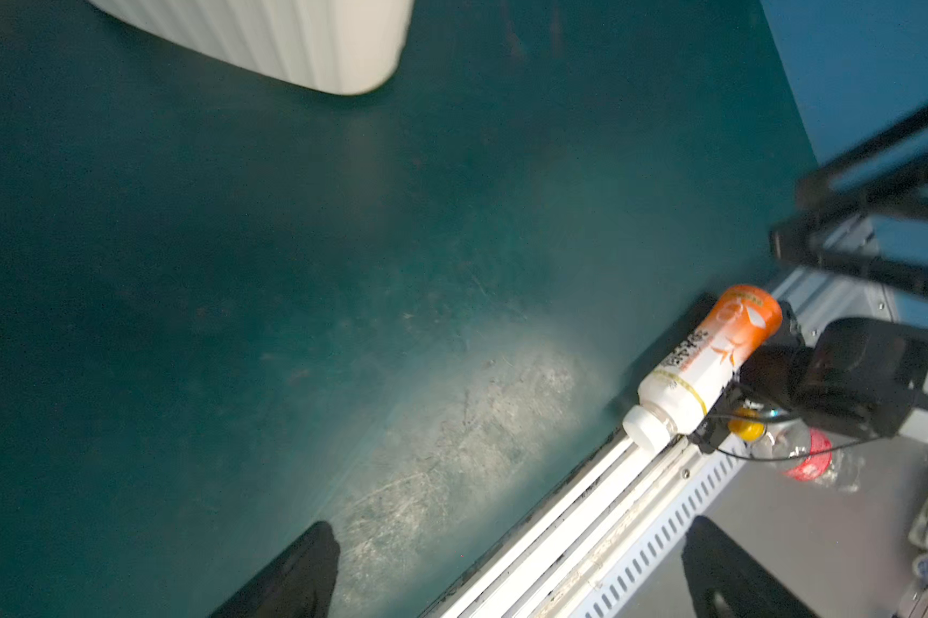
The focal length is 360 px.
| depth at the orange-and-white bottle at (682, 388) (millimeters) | 331 |
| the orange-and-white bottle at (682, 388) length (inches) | 7.7 |
